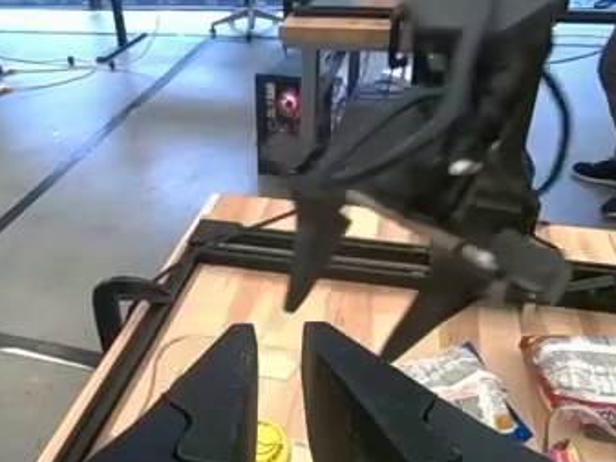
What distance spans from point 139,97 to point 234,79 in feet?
2.147

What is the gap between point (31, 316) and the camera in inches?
77.39

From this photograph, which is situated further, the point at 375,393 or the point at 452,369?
the point at 452,369

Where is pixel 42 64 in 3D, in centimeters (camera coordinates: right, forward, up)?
(-204.3, 436.2, 128.6)

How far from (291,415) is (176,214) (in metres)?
2.064

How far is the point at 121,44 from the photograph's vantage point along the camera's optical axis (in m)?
4.584

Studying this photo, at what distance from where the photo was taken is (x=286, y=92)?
2.592 metres

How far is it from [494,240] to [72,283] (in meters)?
2.080

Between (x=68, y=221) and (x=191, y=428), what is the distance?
2.649 metres

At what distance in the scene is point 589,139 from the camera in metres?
3.033

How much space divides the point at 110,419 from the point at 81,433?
3.6 centimetres

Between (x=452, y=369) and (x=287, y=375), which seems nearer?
(x=452, y=369)

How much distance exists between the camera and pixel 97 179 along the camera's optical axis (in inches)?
111.32

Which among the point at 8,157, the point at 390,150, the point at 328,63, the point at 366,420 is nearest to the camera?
the point at 366,420

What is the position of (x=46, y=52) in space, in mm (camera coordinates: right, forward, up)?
(-2128, 4613, 1463)

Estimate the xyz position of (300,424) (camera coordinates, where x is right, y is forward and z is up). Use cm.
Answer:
(-0.9, 57.9, -19.0)

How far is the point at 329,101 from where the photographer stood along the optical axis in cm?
274.5

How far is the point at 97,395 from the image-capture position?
1.916 feet

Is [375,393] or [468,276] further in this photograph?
[468,276]

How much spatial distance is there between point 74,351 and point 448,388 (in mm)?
1572

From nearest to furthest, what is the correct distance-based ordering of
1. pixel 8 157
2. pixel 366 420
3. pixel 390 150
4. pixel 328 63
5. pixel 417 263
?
pixel 366 420, pixel 390 150, pixel 417 263, pixel 328 63, pixel 8 157

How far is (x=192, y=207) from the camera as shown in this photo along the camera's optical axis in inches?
102.37

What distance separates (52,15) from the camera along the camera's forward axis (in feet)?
16.523
